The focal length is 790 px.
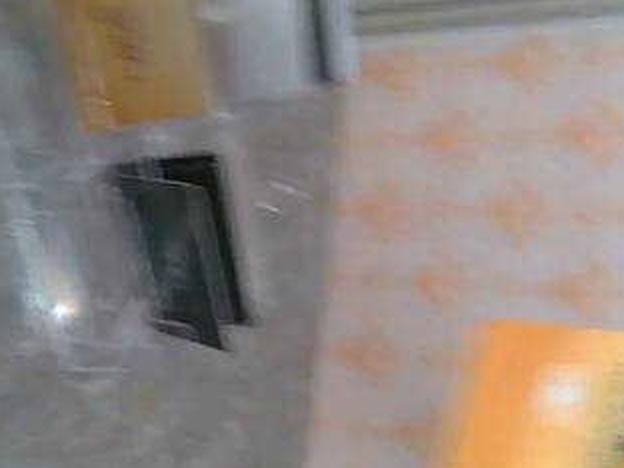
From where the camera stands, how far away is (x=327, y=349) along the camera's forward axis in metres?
0.780

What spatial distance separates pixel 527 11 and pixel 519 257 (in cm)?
22.7

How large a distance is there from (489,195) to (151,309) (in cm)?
46.4

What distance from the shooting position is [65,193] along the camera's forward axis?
350mm

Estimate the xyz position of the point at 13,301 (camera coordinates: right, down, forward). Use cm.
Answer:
(-13.0, 2.9, 32.8)

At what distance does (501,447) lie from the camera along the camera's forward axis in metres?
0.120

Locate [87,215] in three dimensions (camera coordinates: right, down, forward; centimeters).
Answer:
(-10.6, -0.9, 36.0)

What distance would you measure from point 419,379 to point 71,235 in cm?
46.1

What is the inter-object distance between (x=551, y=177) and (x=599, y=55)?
0.385 ft

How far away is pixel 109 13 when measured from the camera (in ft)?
1.030

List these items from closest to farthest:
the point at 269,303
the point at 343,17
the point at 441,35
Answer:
1. the point at 343,17
2. the point at 269,303
3. the point at 441,35

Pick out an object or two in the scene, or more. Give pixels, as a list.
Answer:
- clear acrylic stand (149, 129)

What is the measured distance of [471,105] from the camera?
2.610 feet

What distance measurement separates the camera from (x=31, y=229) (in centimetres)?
33.6

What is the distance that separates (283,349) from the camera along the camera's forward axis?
64.3cm

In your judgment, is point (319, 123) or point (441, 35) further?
point (441, 35)

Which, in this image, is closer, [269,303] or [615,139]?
[269,303]

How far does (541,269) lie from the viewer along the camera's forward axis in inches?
29.16
